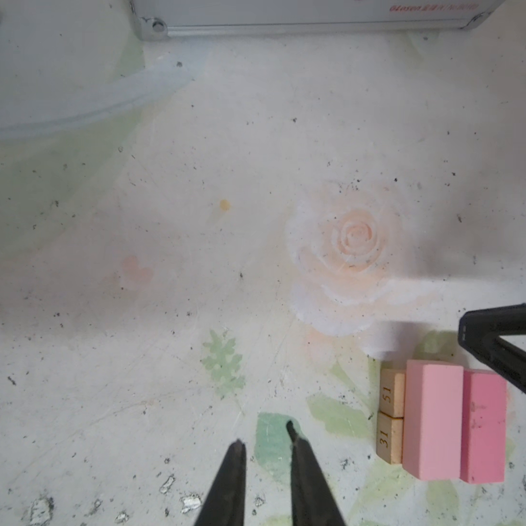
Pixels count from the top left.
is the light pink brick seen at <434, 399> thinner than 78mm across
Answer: Yes.
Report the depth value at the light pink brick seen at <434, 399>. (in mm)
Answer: ~184mm.
